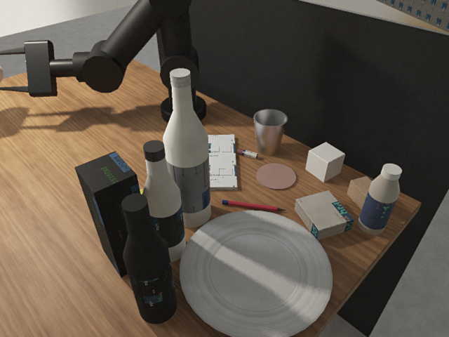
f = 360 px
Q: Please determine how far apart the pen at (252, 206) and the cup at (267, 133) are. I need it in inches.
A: distance from the pen at (252, 206) to the cup at (267, 133) is roughly 7.3 inches
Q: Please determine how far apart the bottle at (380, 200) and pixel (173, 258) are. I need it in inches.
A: distance from the bottle at (380, 200) to pixel (173, 258) is roughly 14.8 inches
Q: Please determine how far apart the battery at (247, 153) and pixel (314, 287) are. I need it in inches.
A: distance from the battery at (247, 153) to pixel (314, 287) is roughly 14.6 inches
